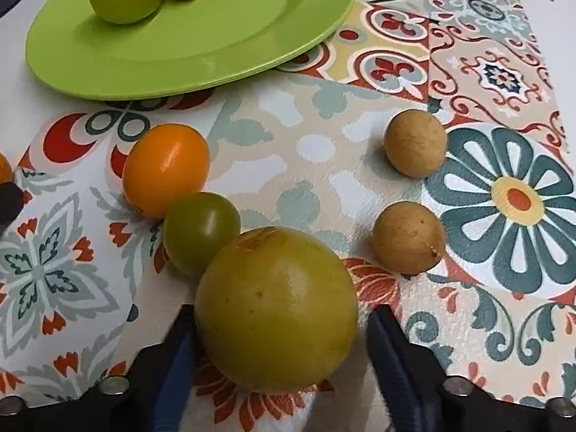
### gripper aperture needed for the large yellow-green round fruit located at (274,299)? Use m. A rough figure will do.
0.04 m

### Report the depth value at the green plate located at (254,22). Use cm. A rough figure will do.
I'd estimate 20 cm.

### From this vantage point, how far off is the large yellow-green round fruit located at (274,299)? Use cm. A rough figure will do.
Its depth is about 9 cm.

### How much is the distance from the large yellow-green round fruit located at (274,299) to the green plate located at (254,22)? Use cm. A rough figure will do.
The distance is about 18 cm.

